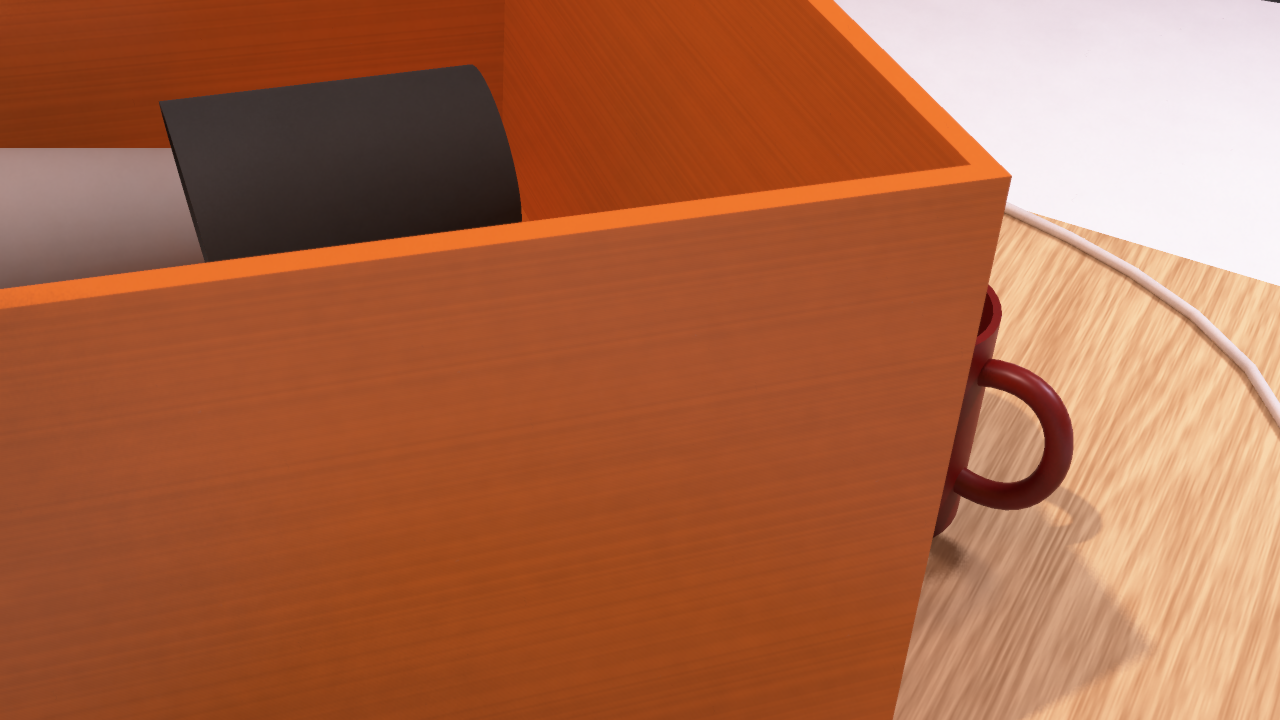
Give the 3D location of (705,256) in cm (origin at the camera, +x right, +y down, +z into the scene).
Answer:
(1.5, -2.3, 38.5)

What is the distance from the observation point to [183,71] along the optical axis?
73.8 cm

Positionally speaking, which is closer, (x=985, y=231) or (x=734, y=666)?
(x=985, y=231)

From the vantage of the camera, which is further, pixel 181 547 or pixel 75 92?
pixel 75 92

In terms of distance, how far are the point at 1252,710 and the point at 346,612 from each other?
322 millimetres

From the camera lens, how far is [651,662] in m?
0.458

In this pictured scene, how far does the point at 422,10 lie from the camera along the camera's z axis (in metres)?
0.760

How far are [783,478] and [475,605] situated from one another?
83 millimetres

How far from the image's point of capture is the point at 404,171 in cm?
55.1

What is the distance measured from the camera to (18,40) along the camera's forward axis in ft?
2.317

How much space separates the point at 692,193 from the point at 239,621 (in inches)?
9.59

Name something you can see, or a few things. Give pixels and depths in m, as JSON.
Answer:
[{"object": "cup", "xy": [342, 162], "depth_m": 0.544}]

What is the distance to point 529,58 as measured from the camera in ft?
2.450

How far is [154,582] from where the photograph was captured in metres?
0.385

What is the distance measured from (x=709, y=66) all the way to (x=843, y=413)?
165 millimetres

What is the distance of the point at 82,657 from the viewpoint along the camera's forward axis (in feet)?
1.281

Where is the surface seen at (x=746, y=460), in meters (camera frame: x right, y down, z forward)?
(0.026, 0.025, 0.426)
